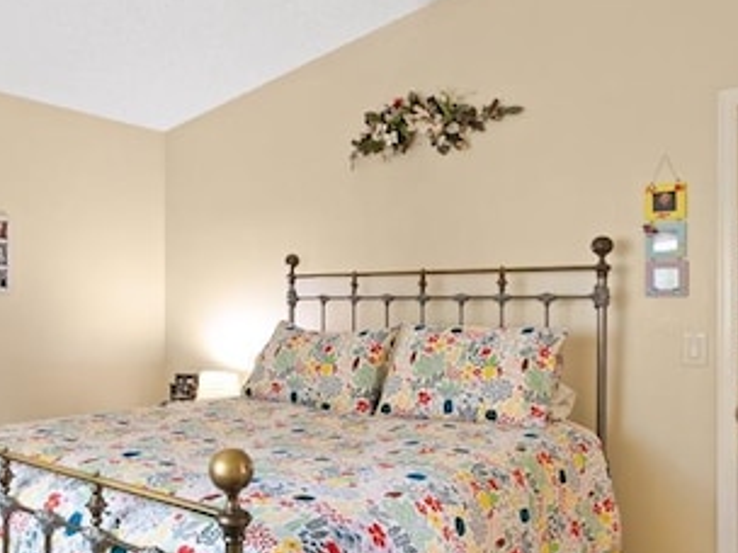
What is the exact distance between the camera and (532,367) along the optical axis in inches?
109

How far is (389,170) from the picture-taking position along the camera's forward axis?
3632mm

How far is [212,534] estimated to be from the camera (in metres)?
1.30

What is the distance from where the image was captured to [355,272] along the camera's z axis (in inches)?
145

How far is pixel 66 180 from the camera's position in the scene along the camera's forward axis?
3.84 meters

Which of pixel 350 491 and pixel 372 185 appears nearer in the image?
pixel 350 491

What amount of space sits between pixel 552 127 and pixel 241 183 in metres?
1.74

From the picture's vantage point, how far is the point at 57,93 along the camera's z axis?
365 centimetres

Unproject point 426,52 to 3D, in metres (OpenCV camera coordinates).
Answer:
(0.23, -1.05, 3.54)

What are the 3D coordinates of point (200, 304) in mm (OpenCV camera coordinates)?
(-1050, 174, 4266)

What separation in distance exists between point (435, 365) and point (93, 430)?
1.35 metres

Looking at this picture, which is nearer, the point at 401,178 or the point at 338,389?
the point at 338,389

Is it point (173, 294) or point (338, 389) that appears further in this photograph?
point (173, 294)

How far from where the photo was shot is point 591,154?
316 cm

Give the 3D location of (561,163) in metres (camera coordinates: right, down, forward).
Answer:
(0.76, -0.46, 3.21)

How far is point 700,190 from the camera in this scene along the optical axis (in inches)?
116

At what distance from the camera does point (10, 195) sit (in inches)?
139

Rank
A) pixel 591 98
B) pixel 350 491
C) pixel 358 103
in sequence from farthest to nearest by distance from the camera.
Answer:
pixel 358 103, pixel 591 98, pixel 350 491

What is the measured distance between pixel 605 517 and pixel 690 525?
0.38 metres

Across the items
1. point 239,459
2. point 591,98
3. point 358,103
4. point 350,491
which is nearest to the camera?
point 239,459

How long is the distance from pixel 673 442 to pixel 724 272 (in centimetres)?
66

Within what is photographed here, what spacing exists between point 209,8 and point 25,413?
7.52 ft

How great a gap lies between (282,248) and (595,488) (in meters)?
2.00
